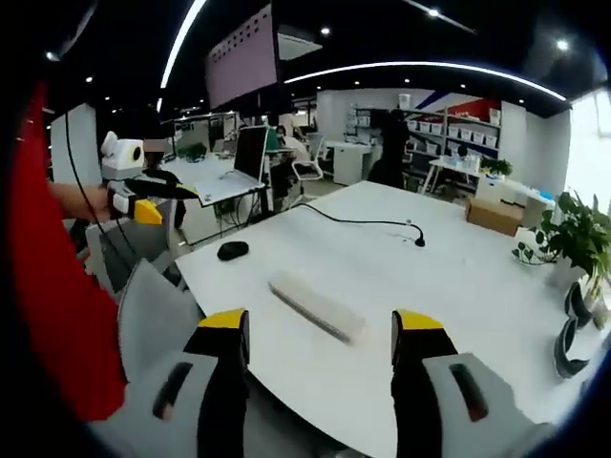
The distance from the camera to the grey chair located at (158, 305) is 24.9 cm.
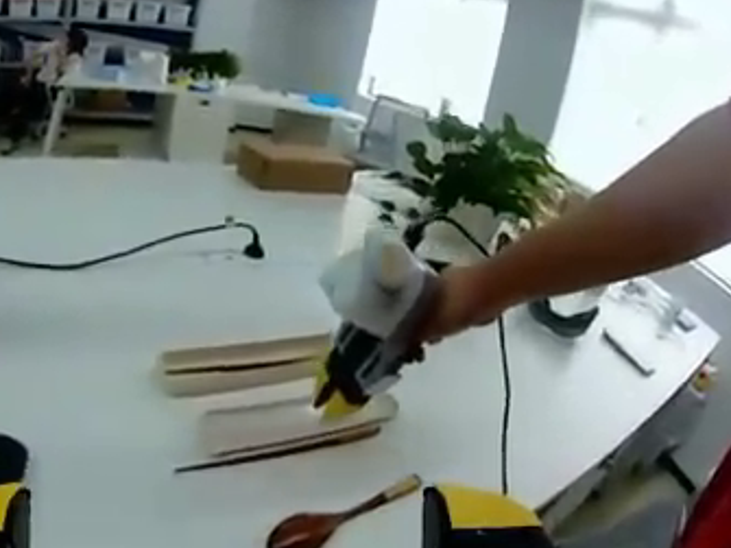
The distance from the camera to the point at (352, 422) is 50.2 cm.
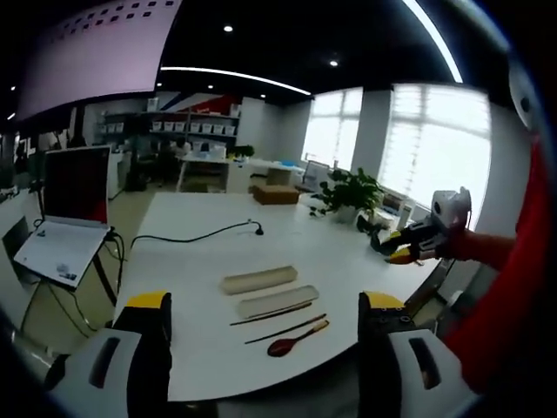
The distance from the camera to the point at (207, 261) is 56.7 cm.
